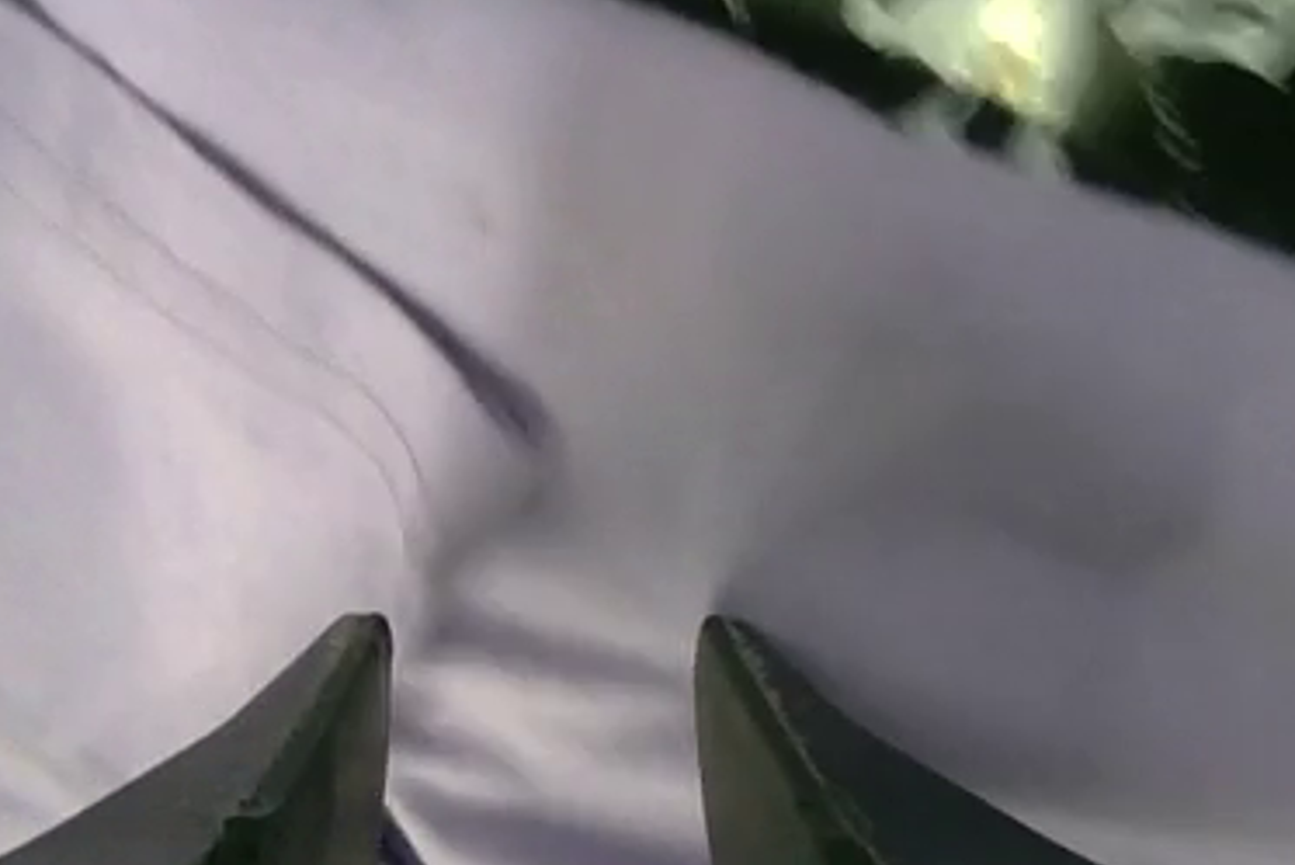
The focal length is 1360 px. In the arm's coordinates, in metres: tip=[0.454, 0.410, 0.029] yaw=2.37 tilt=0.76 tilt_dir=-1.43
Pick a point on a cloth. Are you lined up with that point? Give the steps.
Cloth: at (130, 258)
Where the gripper would land if lowered straight down: (598, 608)
Gap right in the picture: about -0.070 m
Gap up in the picture: about 0.031 m
Picture right, in the arm's axes = (cos(yaw), sin(yaw)) = (cos(2.37), sin(2.37)) = (-0.717, 0.697)
Picture up, in the arm's axes = (-sin(yaw), cos(yaw)) = (-0.697, -0.717)
Move = gap right * picture right + gap up * picture up = -0.070 * (-0.717, 0.697) + 0.031 * (-0.697, -0.717) = (0.029, -0.071) m
Goal = tip + move = (0.454, 0.410) + (0.029, -0.071) = (0.483, 0.339) m
Distance to move = sqrt(0.029^2 + (-0.071)^2) = 0.077 m
Lined up (within 0.02 m)? 0.077 >= 0.02, so no
